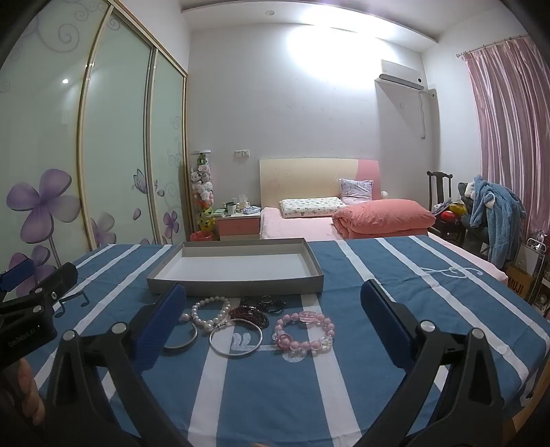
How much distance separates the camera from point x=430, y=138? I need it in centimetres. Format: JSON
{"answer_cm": 230.3}
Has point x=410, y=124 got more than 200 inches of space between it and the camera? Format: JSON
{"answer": false}
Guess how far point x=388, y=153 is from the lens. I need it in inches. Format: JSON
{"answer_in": 92.7}
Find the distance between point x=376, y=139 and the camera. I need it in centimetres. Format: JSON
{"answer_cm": 230.9}
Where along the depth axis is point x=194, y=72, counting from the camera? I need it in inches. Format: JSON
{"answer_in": 79.7}
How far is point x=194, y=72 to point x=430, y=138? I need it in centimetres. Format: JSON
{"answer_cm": 341.0}
